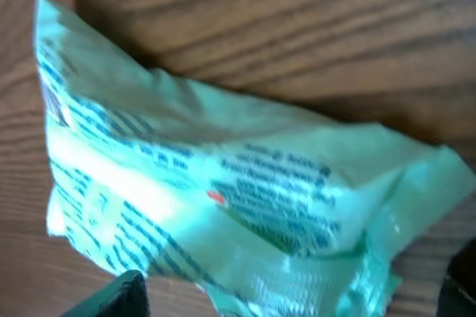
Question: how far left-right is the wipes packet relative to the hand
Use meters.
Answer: left: 0.008 m

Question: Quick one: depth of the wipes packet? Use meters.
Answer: 0.087 m

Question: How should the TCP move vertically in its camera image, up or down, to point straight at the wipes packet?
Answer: up

